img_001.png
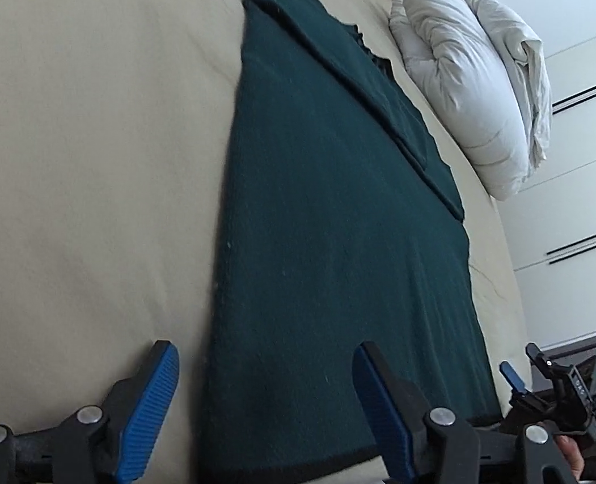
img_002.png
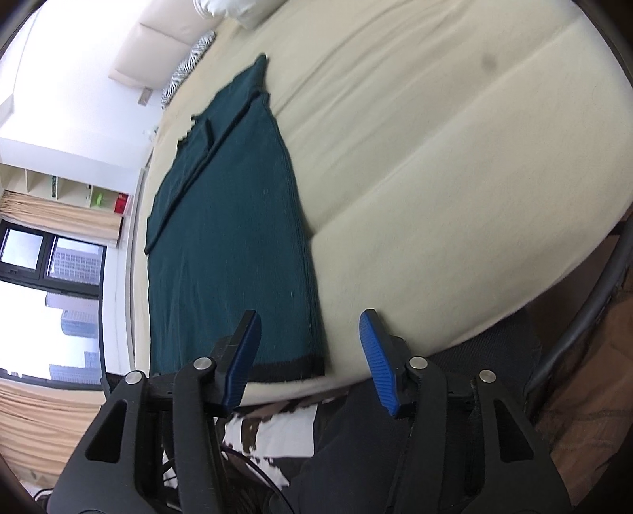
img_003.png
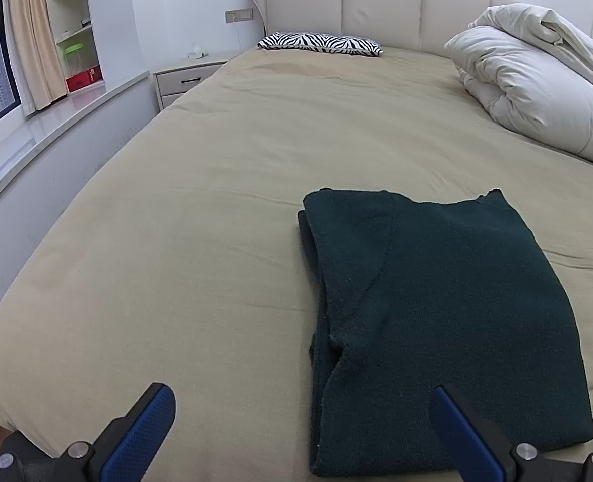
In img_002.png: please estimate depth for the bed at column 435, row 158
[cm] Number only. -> 13.9
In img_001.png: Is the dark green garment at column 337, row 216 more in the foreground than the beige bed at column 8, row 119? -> no
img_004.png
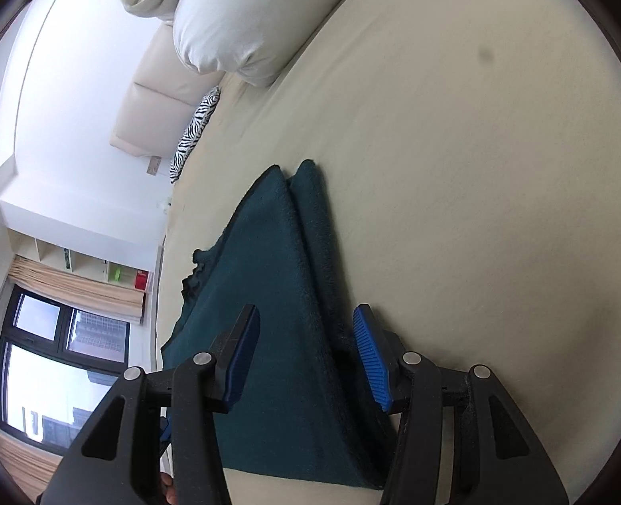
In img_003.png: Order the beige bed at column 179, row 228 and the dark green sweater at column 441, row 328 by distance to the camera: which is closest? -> dark green sweater
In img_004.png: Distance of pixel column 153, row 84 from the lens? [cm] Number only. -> 103.2
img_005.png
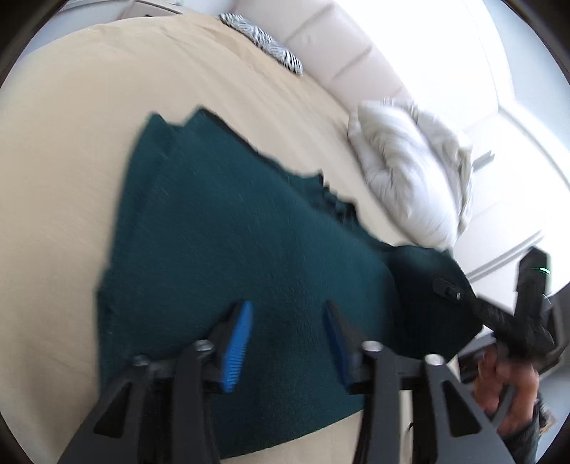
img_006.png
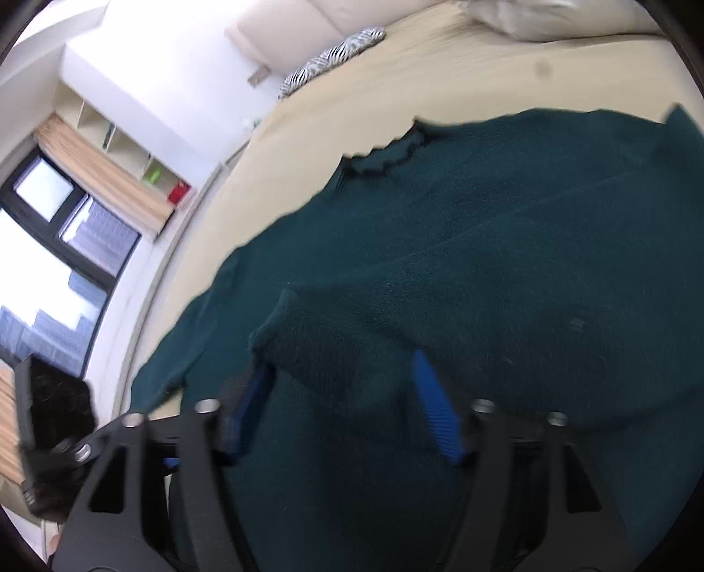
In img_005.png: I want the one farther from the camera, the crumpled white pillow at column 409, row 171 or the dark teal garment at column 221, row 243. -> crumpled white pillow
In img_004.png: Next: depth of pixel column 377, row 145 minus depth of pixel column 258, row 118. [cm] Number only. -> -18.7
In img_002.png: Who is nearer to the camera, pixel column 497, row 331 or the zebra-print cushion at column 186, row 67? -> pixel column 497, row 331
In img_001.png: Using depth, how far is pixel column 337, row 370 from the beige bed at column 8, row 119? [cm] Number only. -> 19.8
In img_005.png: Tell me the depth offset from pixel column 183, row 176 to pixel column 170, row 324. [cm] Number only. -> -3.9
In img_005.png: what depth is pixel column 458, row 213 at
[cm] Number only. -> 63.1
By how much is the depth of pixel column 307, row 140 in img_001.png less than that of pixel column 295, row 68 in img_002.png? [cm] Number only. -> 4.0
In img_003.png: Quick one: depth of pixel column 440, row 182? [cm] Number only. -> 37.5
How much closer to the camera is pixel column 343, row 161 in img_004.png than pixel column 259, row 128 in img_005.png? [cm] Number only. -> 12.0
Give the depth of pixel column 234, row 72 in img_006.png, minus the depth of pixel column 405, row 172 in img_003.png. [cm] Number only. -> 106.8
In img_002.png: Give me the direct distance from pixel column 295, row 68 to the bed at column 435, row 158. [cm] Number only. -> 26.3
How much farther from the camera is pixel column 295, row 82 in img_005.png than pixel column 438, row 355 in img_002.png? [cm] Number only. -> 60.6
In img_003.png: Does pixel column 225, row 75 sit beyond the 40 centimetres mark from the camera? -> yes
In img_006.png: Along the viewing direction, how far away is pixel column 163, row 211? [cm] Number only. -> 207.0
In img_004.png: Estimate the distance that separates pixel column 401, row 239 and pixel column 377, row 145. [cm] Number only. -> 5.9
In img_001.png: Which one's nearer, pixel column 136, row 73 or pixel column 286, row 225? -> pixel column 136, row 73
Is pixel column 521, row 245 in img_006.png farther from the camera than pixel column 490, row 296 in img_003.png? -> no
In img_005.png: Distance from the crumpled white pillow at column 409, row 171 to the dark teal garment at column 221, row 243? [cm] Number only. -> 58.1
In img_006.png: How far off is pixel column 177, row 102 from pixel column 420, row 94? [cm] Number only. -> 215.7
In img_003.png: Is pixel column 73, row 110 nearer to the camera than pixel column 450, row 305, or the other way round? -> pixel column 450, row 305
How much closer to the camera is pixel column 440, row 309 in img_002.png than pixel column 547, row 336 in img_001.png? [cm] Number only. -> 141.7
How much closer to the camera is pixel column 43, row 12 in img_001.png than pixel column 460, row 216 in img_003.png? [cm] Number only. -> 20.1
